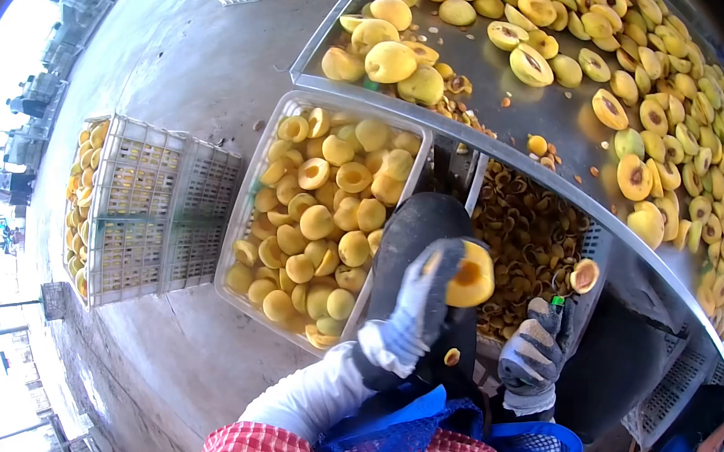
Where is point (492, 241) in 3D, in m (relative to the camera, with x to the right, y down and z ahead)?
(0.291, 0.029, 0.566)

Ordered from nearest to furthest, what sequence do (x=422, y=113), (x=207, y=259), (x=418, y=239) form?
(x=422, y=113) → (x=418, y=239) → (x=207, y=259)

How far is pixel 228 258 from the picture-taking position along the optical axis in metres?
0.608

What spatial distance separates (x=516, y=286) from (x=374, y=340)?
0.401 metres

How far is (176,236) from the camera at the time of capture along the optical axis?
701mm

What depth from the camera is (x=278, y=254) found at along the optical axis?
1.951 ft

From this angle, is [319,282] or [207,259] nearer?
[319,282]

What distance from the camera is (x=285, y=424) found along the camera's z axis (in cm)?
23.0

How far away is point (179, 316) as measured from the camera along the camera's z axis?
968 mm

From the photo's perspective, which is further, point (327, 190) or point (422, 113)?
point (327, 190)

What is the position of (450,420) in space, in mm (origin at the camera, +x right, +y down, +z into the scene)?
(111, 233, 262)

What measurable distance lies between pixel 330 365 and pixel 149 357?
4.708 feet

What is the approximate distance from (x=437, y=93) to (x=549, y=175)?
0.183 meters

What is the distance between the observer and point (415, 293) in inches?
10.65

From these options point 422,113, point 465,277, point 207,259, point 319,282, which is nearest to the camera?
point 465,277

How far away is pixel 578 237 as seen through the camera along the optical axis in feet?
1.699

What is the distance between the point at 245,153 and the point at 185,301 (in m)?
0.662

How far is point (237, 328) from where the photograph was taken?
3.002ft

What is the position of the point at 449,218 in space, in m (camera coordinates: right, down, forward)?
(0.124, -0.012, 0.382)

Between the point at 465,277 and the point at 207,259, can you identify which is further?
the point at 207,259

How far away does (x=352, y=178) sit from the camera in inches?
21.66

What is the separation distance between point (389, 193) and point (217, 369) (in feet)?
3.351

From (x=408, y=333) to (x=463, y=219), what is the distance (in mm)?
207
